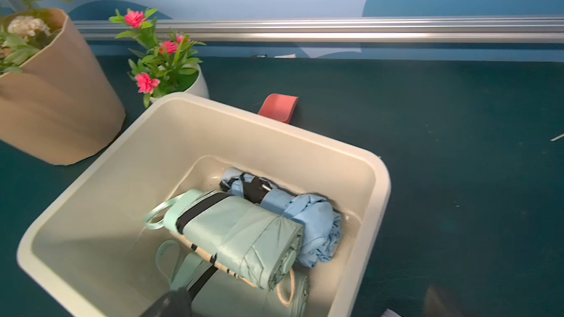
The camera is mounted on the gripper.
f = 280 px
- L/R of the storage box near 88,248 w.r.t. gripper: left
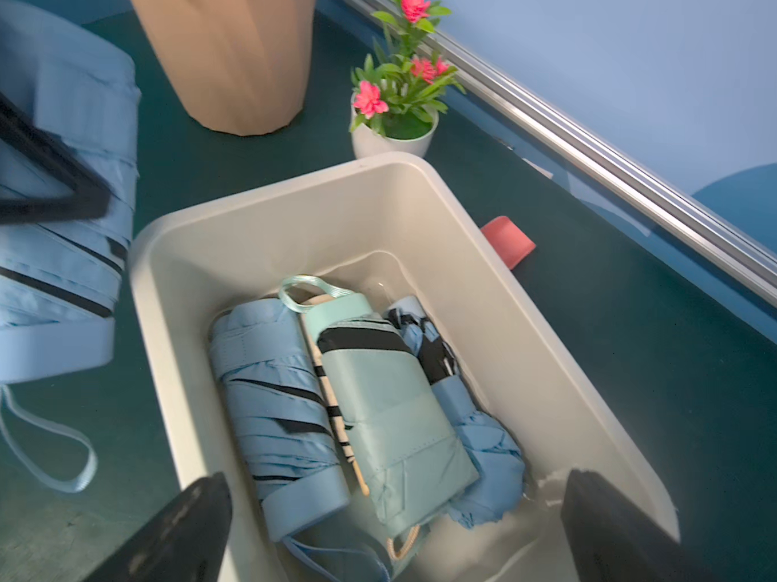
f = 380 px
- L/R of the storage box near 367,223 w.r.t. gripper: left
